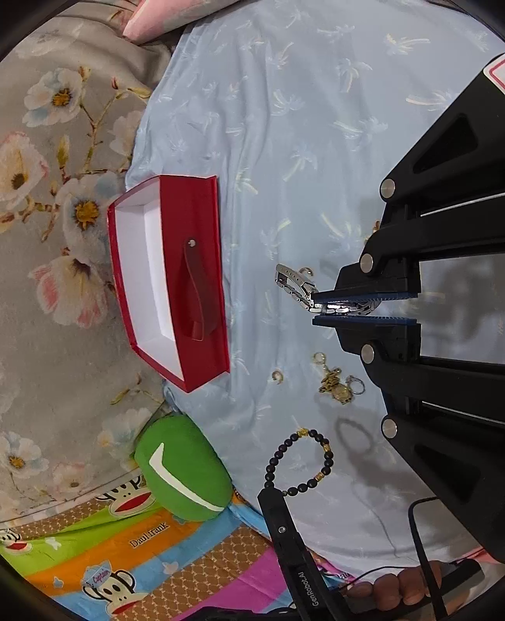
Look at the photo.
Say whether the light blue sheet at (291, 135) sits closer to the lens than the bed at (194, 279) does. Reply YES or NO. YES.
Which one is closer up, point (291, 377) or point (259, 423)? Point (291, 377).
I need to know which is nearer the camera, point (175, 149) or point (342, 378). Point (342, 378).
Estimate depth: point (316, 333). 259 mm.
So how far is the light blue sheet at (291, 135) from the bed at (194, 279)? 214 mm.
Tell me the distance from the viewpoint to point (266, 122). 230 mm.
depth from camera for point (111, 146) 380 mm.
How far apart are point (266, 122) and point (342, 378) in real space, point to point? 316 mm.
